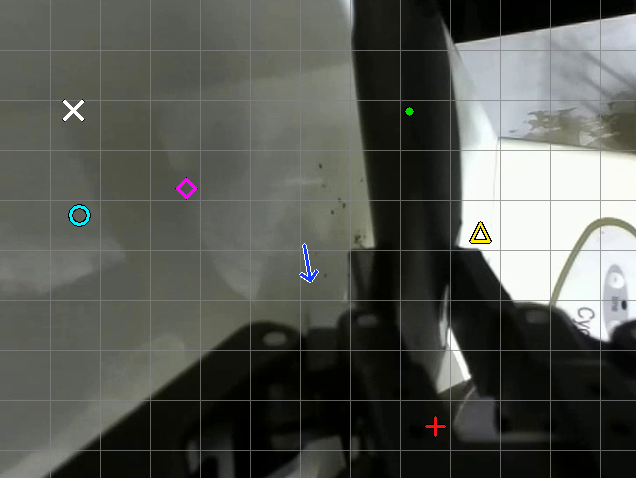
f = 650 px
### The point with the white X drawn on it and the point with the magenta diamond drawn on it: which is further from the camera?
The point with the magenta diamond drawn on it.

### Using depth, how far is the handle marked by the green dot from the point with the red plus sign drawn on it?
6.9 cm.

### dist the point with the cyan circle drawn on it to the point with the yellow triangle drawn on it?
28.6 cm.

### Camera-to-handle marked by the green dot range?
13.5 cm.

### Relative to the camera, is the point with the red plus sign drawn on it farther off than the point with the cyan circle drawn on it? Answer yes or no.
No.

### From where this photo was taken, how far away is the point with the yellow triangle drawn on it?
37.4 cm.

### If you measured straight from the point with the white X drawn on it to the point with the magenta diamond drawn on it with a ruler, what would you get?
3.6 cm.

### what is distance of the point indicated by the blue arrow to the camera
20.4 cm.

